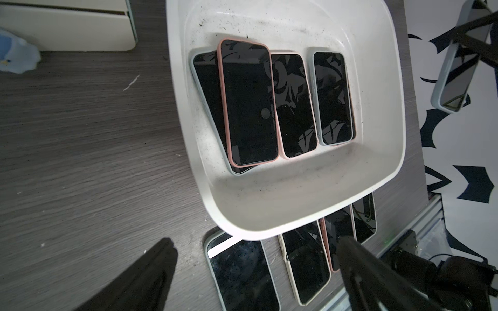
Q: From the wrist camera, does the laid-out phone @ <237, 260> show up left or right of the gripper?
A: Left
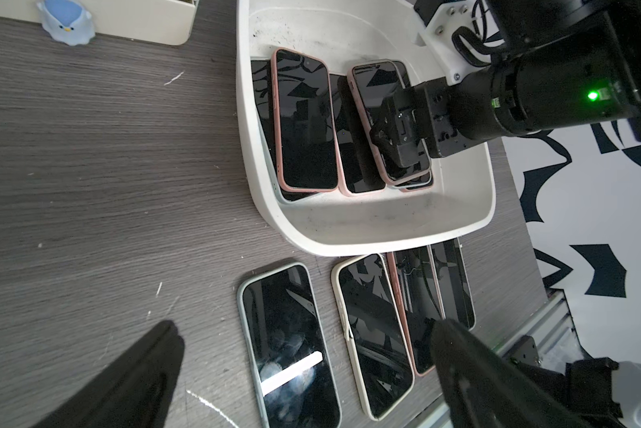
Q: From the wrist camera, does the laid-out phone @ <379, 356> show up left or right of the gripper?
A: Right
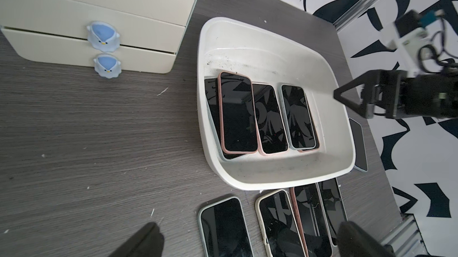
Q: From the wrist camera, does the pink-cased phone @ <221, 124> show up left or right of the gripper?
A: Left
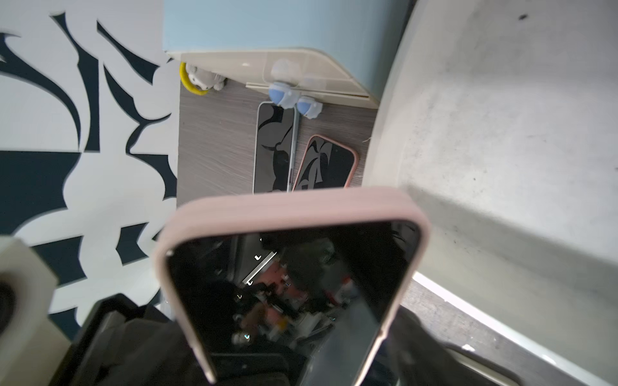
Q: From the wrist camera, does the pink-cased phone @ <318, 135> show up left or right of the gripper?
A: Right
